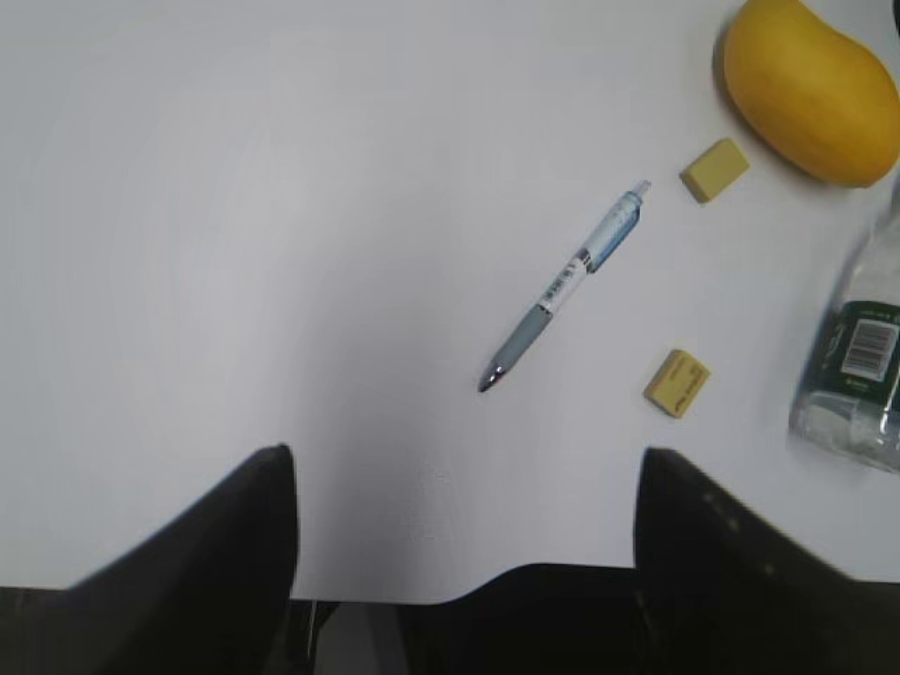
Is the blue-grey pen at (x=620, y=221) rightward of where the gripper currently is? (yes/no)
yes
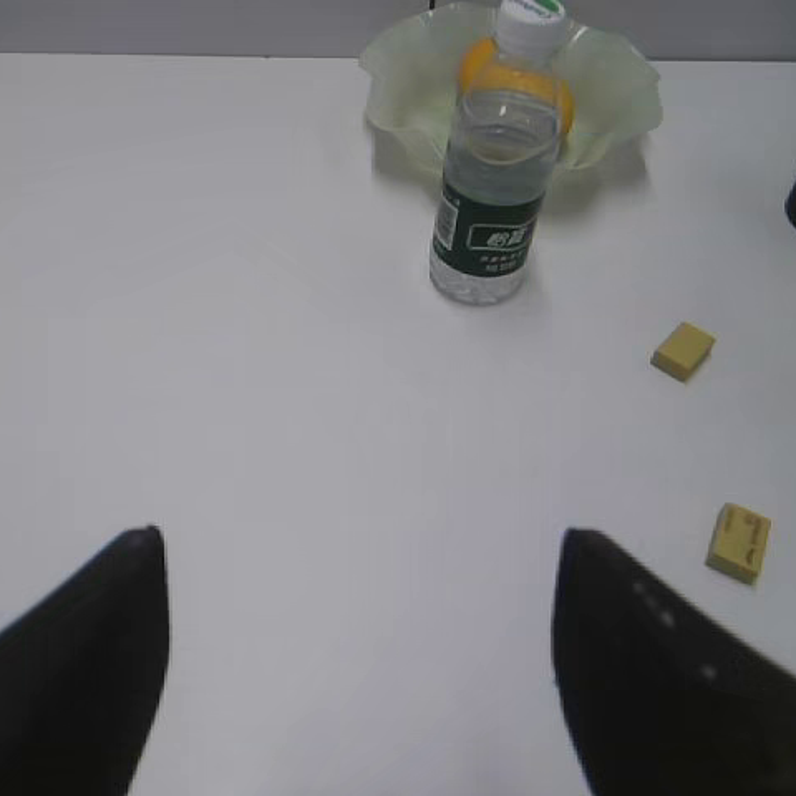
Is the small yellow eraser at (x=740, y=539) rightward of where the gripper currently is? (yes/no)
yes
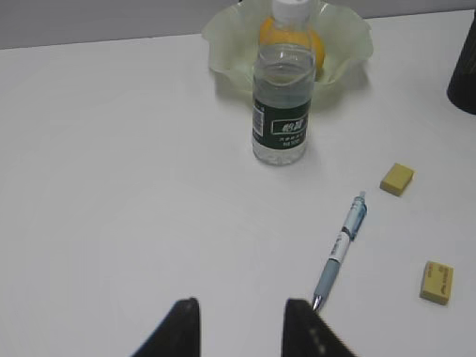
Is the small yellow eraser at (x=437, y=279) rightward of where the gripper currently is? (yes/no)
yes
